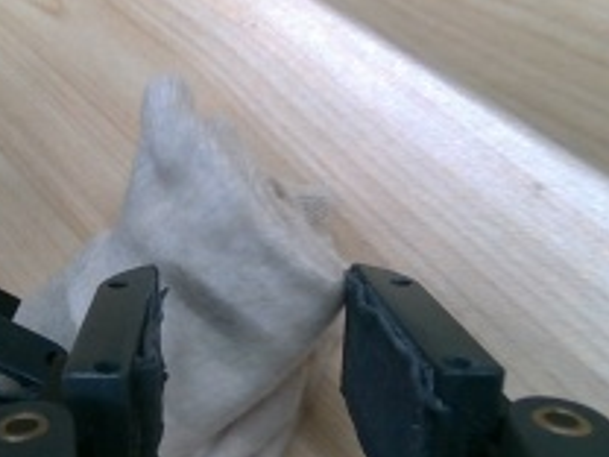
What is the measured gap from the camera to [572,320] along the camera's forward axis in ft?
0.434

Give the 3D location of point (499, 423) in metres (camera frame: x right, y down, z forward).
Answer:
(0.020, 0.020, 0.069)

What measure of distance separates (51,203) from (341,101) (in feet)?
0.262

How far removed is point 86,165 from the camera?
166mm

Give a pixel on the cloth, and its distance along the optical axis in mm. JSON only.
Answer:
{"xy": [212, 197], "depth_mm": 87}

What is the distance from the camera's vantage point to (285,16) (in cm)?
16.9

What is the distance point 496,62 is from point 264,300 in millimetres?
93

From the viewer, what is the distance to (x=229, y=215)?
87 mm

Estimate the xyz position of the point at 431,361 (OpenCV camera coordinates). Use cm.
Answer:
(1.3, 1.4, 7.0)

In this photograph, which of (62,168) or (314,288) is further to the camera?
(62,168)

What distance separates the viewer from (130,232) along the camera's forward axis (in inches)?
3.73

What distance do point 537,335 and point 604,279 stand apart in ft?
0.055

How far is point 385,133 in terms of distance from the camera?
6.01 inches

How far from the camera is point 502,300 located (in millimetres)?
136

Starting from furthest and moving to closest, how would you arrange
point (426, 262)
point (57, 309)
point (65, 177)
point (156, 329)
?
point (65, 177), point (426, 262), point (57, 309), point (156, 329)

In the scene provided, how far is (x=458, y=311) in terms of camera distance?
136mm

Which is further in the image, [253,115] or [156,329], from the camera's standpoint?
[253,115]

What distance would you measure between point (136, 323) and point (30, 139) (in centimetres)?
12.1
